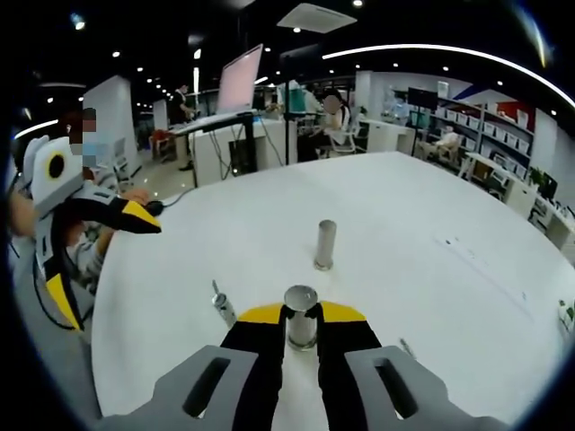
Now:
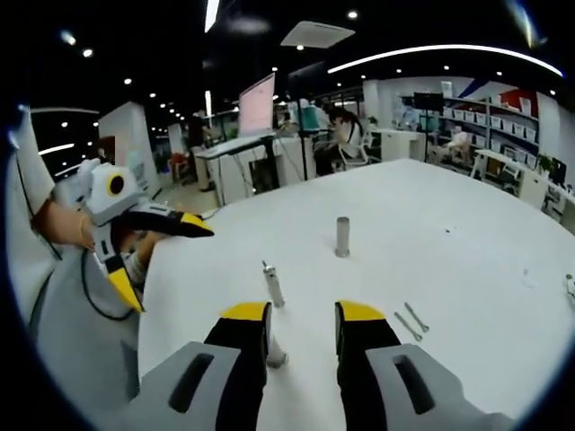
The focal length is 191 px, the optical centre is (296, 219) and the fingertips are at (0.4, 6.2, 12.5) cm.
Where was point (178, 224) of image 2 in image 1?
[119, 215]
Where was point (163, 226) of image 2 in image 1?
[106, 217]
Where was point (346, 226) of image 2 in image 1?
[331, 233]
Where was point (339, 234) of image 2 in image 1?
[321, 242]
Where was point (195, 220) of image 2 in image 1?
[139, 211]
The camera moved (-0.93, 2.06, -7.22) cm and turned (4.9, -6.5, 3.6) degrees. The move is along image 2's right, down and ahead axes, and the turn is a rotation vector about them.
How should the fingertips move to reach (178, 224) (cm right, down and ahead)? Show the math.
Same point in image 1: (119, 215)
Lens distortion: too large to triangulate
Depth by eye: about 20.7 cm
Right of the camera: about -14.9 cm
Down from the camera: about 0.6 cm
Offset = (right, down, depth) - fingertips = (-14.9, 0.6, 20.7) - (0.4, 6.2, 12.5) = (-15.3, -5.6, 8.2) cm
Would the fingertips close on that exact spot? no
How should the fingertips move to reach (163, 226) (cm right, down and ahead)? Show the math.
Same point in image 1: (106, 217)
Lens distortion: too large to triangulate
Depth by eye: about 20.3 cm
Right of the camera: about -17.1 cm
Down from the camera: about 0.9 cm
Offset = (right, down, depth) - fingertips = (-17.1, 0.9, 20.3) - (0.4, 6.2, 12.5) = (-17.5, -5.3, 7.8) cm
Would the fingertips close on that exact spot? no
